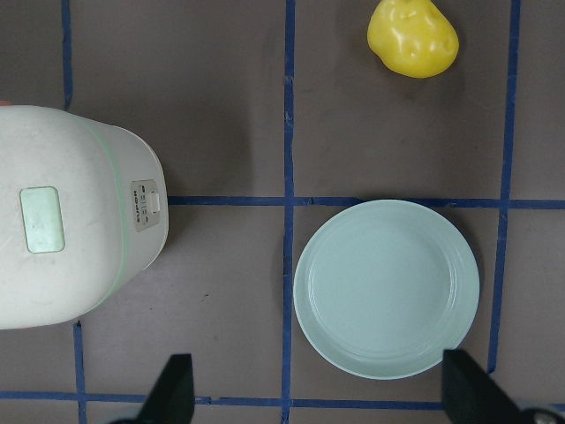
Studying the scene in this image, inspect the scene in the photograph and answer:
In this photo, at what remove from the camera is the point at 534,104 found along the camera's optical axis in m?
0.438

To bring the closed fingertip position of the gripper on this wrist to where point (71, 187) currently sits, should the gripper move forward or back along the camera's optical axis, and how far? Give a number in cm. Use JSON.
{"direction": "forward", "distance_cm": 11.9}

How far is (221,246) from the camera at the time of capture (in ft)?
1.530

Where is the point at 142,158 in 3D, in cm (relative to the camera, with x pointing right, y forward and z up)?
(-13.6, 38.2, 4.8)

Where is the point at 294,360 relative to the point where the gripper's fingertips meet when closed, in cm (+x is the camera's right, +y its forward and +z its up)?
(-0.3, 32.0, -11.8)

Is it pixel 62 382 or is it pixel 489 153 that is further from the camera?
pixel 62 382

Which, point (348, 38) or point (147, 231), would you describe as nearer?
point (147, 231)

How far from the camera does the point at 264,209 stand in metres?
0.460

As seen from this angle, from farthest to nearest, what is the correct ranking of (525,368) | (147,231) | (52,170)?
(525,368) → (147,231) → (52,170)

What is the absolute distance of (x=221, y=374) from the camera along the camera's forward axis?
484 mm

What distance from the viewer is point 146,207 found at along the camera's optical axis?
1.195 ft

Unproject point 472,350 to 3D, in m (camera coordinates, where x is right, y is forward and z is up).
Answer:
(0.214, 0.472, -0.163)

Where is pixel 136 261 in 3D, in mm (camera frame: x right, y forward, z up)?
(-129, 347, -45)

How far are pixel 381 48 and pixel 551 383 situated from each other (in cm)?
42.9

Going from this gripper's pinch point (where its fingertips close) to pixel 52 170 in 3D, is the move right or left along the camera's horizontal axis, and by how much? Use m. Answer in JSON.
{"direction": "left", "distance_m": 0.170}

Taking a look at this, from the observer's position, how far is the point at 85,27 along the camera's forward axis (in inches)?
17.42

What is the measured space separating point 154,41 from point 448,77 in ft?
1.048

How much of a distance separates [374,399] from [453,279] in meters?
0.171

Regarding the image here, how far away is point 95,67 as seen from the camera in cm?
44.7

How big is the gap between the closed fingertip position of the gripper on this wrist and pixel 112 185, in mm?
214

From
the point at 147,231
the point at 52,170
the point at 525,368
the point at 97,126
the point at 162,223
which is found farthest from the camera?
the point at 525,368

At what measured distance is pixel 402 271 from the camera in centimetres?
45.6

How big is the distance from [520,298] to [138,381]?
45.7 centimetres

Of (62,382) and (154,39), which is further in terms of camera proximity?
(62,382)

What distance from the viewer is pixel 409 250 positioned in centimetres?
45.2

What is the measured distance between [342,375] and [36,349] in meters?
0.367

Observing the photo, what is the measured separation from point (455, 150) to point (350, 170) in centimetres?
11.5
